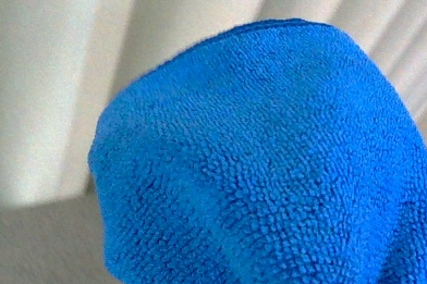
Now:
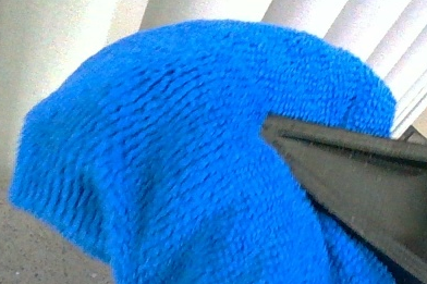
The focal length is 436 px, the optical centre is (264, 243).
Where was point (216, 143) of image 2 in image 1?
moved
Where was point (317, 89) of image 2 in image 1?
moved
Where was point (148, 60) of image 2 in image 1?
moved
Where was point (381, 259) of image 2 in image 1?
moved
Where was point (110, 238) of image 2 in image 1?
moved
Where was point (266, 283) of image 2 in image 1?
moved
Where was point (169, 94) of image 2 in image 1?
moved
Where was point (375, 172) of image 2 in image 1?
moved
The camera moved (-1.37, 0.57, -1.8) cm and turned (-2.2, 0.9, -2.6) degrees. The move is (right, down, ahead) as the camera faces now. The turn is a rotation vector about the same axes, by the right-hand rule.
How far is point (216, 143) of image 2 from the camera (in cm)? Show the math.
In image 1: it moved, so can't triangulate
Depth by eye ≈ 9.7 cm
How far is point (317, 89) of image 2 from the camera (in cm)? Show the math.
In image 1: it moved, so can't triangulate
Depth by eye ≈ 11.5 cm
